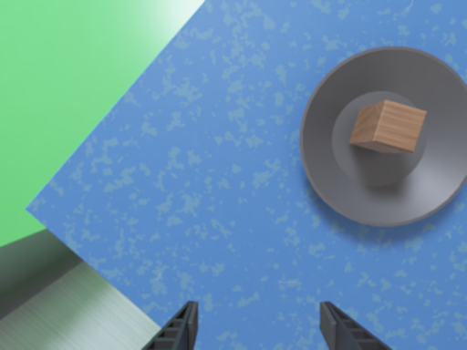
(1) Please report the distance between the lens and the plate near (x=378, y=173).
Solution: Looks like 10.9 inches.
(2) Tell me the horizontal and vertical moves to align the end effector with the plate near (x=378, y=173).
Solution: Move 4.8 inches right and 2.4 inches up to align with the plate near (x=378, y=173).
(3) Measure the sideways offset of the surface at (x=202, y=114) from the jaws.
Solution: Approximately 1.8 inches left.
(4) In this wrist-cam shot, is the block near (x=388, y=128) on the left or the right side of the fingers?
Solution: right
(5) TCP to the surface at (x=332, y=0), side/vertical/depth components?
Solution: Looks like 3.0 inches right, 8.7 inches up and 5.7 inches forward.
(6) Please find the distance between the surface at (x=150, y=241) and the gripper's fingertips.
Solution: My estimate: 6.9 inches.
